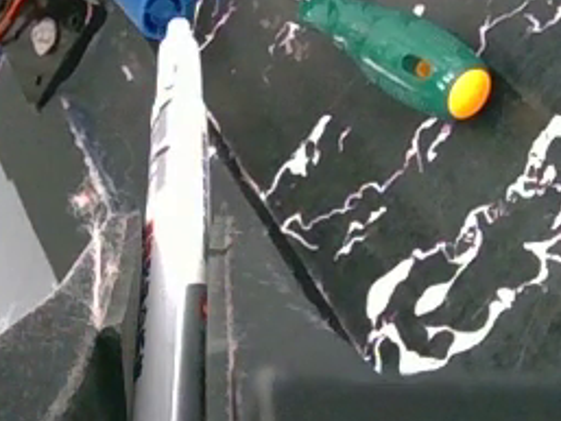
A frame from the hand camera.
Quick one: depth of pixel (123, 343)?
9.4 centimetres, roughly.
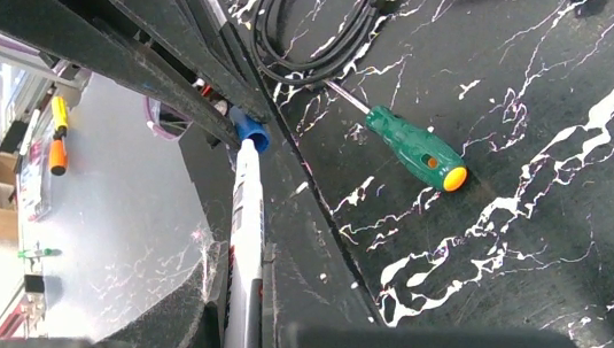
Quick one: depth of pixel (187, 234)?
50.2 centimetres, roughly.
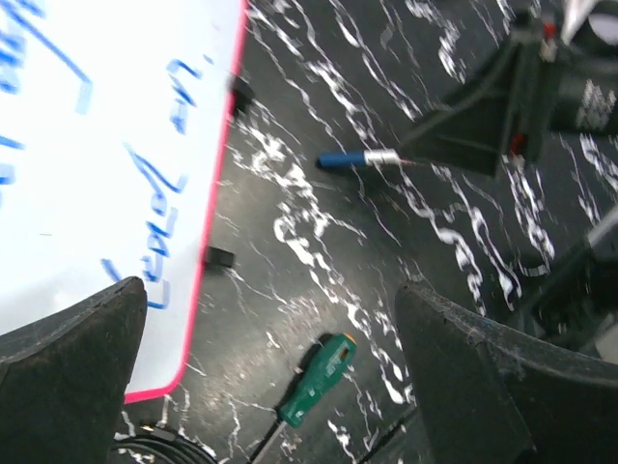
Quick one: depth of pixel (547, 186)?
51.7 centimetres, roughly.
